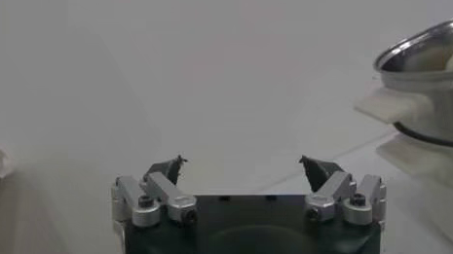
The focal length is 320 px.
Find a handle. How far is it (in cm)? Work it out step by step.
Position in the image: (394, 106)
Opposite edges: (358, 100), (429, 113)
Span in pixels = √((429 - 358)² + (113 - 100)²) = 72 px
Real span ≈ 7.9 cm
Distance from the camera = focal length · real span / span in pixels = 320 · 7.9 / 72 = 35.1 cm
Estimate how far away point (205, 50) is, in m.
0.630
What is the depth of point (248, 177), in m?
0.689
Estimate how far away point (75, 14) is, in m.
0.602
